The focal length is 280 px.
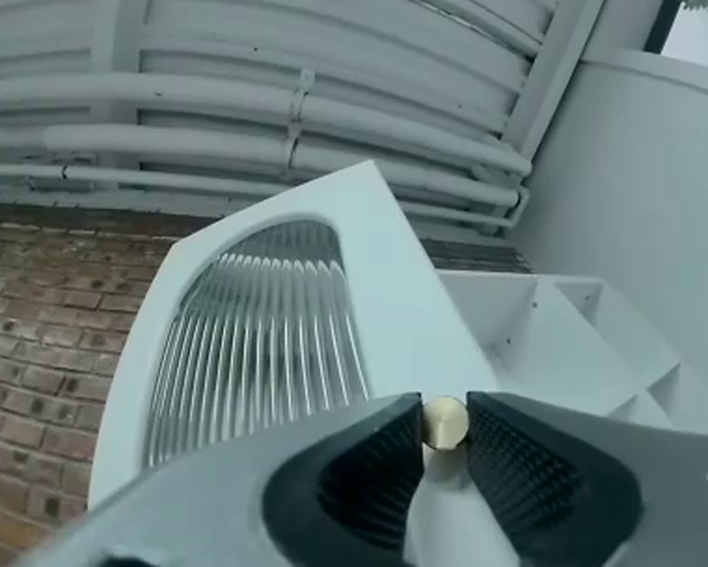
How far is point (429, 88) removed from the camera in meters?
1.122

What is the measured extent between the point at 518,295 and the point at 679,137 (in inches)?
36.46

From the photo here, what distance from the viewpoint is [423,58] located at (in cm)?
102.9

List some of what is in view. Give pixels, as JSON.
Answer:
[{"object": "door", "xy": [269, 329]}]

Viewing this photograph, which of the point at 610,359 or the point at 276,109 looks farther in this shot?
the point at 276,109

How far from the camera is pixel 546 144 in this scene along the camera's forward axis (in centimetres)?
112.1

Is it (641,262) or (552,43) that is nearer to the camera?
(641,262)

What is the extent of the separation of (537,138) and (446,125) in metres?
0.488

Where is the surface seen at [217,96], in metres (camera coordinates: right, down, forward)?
(-0.444, -0.544, 0.749)

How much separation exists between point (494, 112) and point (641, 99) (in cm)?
74.9

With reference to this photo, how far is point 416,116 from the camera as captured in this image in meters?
1.210

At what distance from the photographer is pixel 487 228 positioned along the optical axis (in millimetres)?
1355

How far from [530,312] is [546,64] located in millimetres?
1322

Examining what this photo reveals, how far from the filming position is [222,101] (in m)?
0.763

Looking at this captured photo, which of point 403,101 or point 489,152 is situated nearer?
point 489,152

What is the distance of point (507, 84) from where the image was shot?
3.627 feet

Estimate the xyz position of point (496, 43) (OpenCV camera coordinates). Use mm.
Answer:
(626, -1187, 972)

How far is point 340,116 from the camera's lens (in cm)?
82.8
